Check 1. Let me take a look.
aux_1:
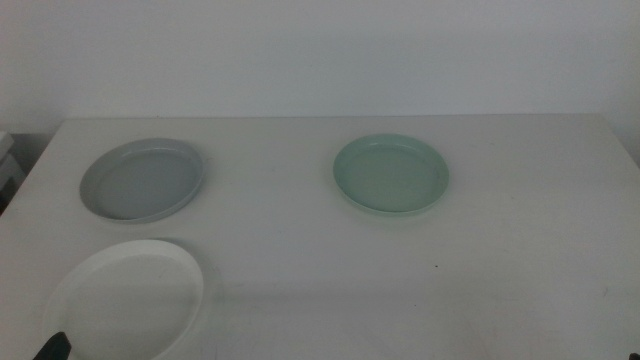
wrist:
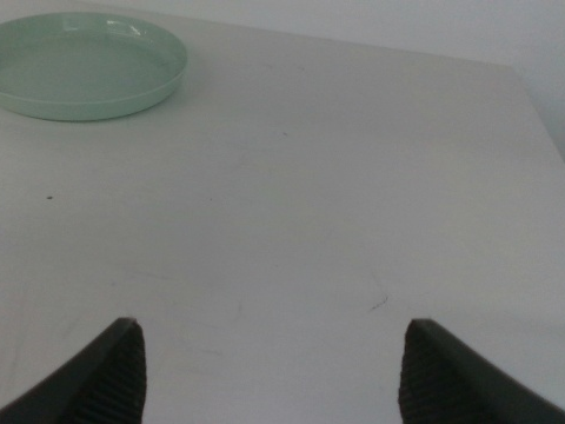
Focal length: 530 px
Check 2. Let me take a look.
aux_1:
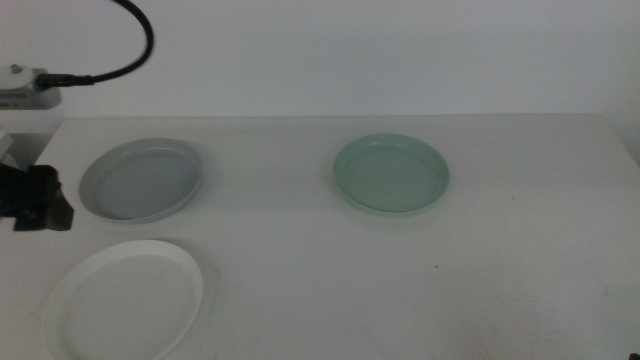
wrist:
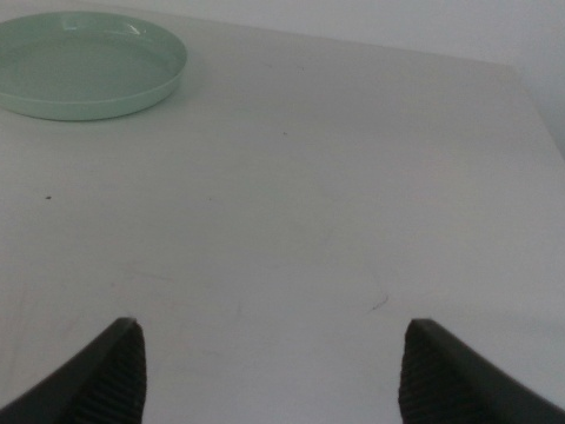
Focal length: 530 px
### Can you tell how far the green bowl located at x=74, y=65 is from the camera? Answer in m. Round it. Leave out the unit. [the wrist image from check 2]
0.47

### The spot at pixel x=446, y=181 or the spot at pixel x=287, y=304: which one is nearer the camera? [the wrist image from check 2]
spot at pixel x=287, y=304

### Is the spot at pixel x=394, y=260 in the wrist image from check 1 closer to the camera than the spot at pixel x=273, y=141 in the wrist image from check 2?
Yes

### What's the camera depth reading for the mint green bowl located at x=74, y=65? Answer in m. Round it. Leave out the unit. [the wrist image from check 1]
0.47

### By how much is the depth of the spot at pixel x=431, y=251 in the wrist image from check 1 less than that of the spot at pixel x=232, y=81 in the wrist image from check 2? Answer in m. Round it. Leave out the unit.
0.15

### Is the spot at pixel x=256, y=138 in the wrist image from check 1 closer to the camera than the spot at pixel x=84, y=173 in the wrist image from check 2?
No

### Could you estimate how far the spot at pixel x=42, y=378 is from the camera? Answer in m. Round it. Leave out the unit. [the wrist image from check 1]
0.23

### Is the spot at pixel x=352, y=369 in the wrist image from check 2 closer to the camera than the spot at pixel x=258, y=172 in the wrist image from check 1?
Yes

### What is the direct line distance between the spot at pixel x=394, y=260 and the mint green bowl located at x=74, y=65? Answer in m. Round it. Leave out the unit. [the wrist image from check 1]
0.33

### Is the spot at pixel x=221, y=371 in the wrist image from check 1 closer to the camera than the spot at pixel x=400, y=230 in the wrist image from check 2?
Yes

